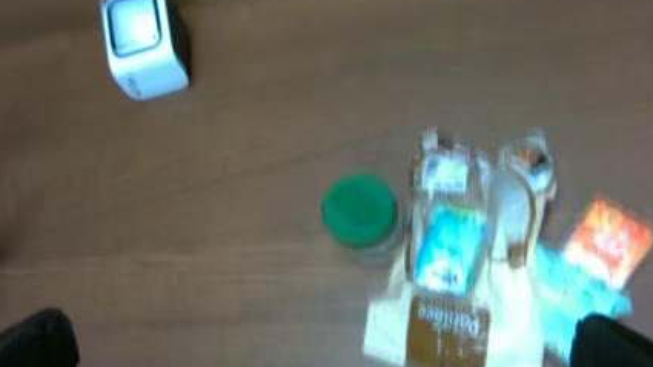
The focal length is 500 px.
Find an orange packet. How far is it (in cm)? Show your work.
Pixel: (610, 246)
Endpoints: (592, 272), (629, 211)
Apparent size = sqrt((629 - 592)**2 + (272 - 211)**2) = 71 px
Real size ~ 6.2 cm
Depth = focal length * real size / apparent size = 500 * 6.2 / 71 = 43.7 cm
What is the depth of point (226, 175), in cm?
59.1
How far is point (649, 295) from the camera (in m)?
0.423
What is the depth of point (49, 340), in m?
0.085
